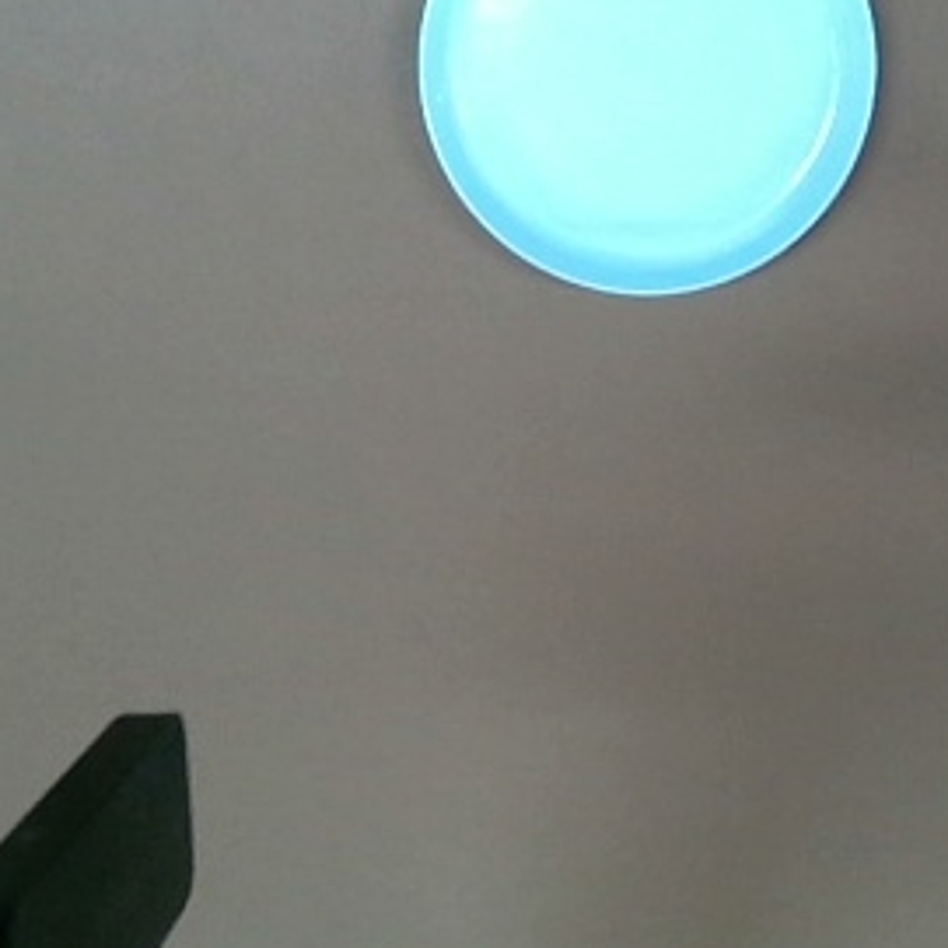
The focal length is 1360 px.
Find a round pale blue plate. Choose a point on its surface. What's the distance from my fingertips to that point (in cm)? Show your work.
Where the fingertips would meet: at (587, 797), depth ≈ 16.4 cm
Round pale blue plate: at (648, 57), depth ≈ 56.3 cm
Forward = object depth - fingertip depth = 56.3 - 16.4 = 39.9 cm
Right of the fingertips ≈ 0.1 cm
Down from the fingertips ≈ -15.6 cm
Straight-line distance = √(forward² + right² + down²) = √(39.9² + 0.1² + (-15.6)²) = 42.8 cm
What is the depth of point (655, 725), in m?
0.625
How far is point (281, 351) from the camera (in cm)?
59.1
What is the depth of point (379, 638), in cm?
61.6
